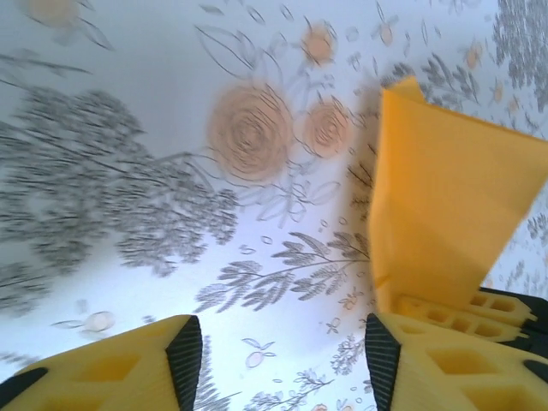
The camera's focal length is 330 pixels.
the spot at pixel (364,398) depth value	21.2 centimeters
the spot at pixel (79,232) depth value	11.0 centimeters
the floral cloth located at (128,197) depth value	11.7 centimeters
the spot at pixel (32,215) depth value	10.2 centimeters
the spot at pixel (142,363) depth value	6.5 centimeters
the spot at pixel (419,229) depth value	16.7 centimeters
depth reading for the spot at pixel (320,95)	15.7 centimeters
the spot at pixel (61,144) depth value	10.3 centimeters
